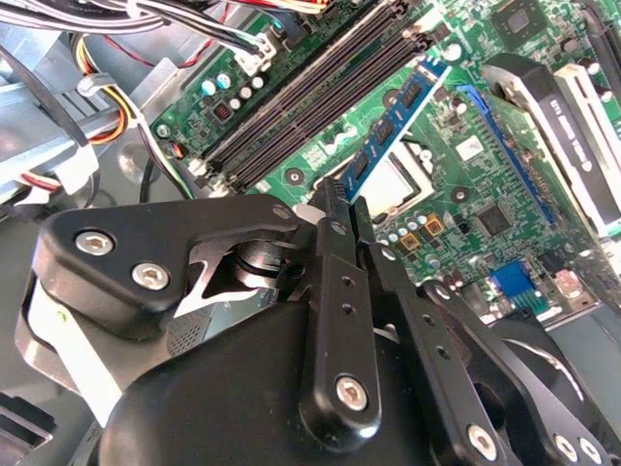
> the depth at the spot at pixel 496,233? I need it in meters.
0.26 meters
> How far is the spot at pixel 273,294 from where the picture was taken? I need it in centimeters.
12 centimeters
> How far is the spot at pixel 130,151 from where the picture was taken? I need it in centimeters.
26 centimeters
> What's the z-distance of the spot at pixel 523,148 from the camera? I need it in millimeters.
187 millimeters
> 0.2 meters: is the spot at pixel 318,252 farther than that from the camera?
no
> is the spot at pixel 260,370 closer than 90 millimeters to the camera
yes
